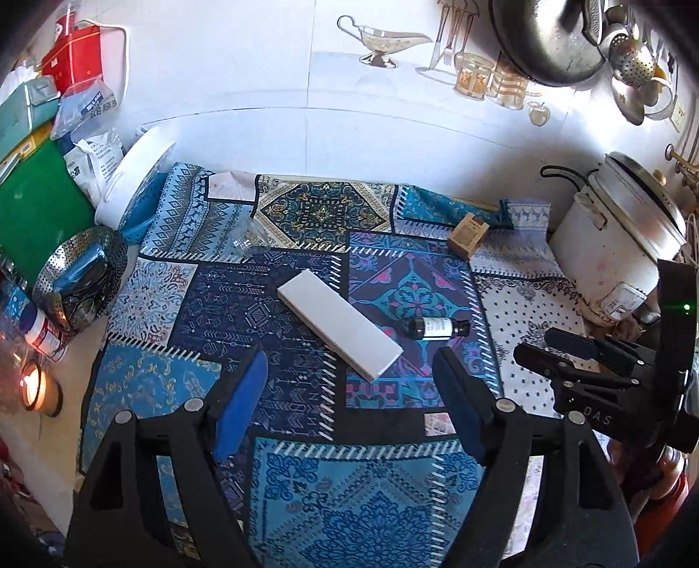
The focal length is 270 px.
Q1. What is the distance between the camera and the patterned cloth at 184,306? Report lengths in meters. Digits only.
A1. 0.296

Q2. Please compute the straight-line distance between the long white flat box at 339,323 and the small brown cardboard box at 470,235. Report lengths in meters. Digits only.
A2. 0.226

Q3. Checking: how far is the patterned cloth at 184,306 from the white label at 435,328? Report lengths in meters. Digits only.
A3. 0.309

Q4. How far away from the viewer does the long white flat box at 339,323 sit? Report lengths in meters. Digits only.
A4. 0.292

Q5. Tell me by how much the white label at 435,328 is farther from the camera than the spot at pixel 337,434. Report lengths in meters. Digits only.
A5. 0.060

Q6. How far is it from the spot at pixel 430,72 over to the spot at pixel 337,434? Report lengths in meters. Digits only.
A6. 0.462

